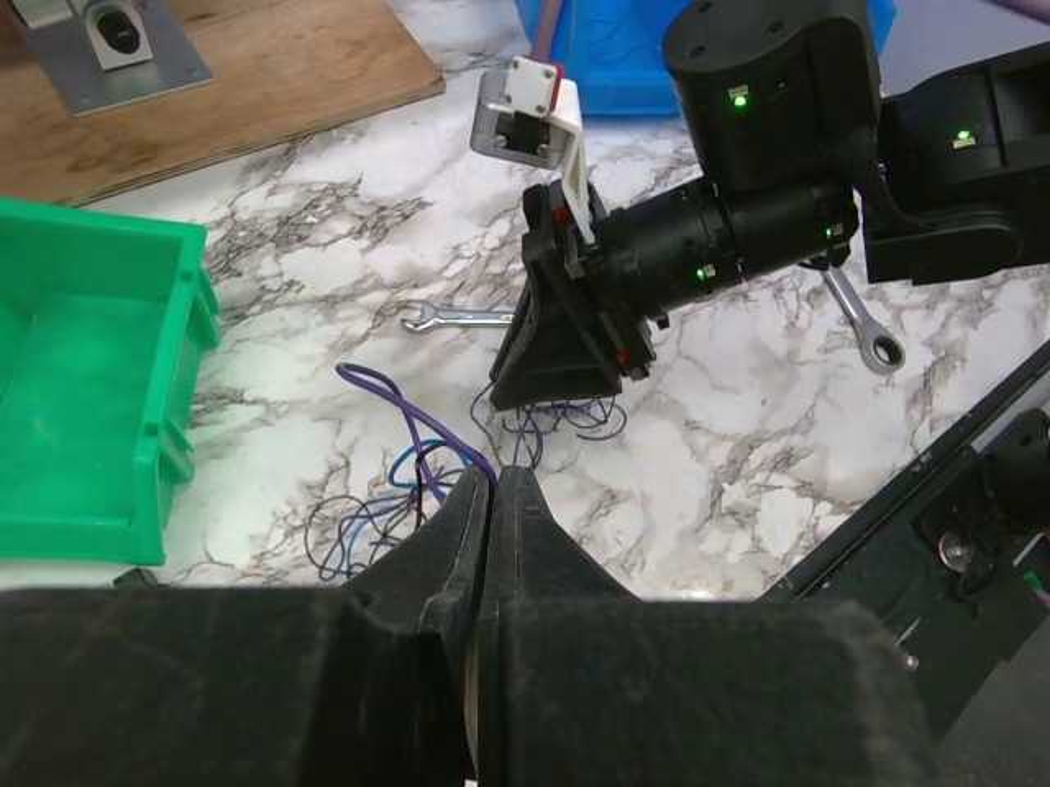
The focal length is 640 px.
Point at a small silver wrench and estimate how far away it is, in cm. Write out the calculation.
Pixel: (880, 348)
Endpoints: (827, 283), (895, 369)
Size in the image = √((895 − 827)² + (369 − 283)²) = 110 px
Real size ≈ 9.4 cm
Depth = focal length × real size ÷ size in the image = 640 × 9.4 ÷ 110 = 54.7 cm
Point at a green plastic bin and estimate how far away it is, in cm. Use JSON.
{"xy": [107, 299], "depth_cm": 40.2}
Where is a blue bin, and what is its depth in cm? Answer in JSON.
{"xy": [607, 40], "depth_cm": 62.0}
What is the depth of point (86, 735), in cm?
2.9
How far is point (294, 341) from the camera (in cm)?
42.8
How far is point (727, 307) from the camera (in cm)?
53.2
